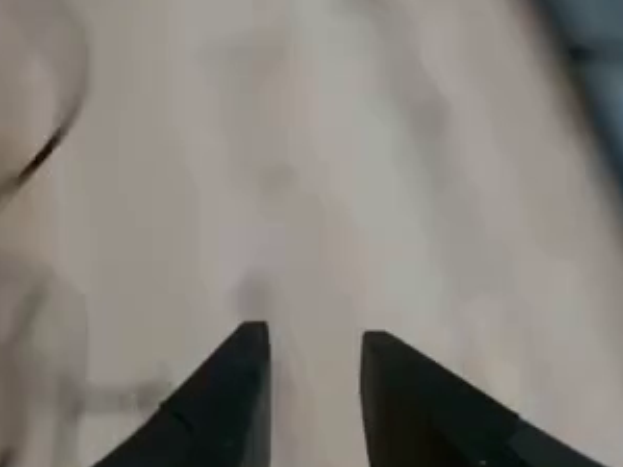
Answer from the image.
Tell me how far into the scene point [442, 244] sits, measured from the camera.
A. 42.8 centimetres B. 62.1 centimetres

A

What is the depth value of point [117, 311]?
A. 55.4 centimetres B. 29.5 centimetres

B

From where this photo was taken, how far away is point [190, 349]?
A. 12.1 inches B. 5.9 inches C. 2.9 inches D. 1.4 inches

A

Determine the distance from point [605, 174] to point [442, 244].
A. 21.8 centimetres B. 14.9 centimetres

A

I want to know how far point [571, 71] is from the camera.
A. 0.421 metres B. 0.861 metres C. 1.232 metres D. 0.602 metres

D

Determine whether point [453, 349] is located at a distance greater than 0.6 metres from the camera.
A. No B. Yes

A

